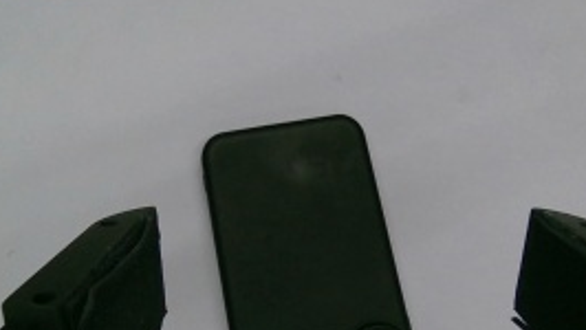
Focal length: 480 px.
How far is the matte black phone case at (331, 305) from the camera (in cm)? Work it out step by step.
Real span ≈ 7.6 cm
Opposite edges: (230, 324), (402, 293)
Apparent span = √((402 - 230)² + (324 - 293)²) = 175 px
Depth = focal length · real span / apparent span = 480 · 7.6 / 175 = 20.8 cm
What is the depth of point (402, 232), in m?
0.228
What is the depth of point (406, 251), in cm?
22.6
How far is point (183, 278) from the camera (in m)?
0.217
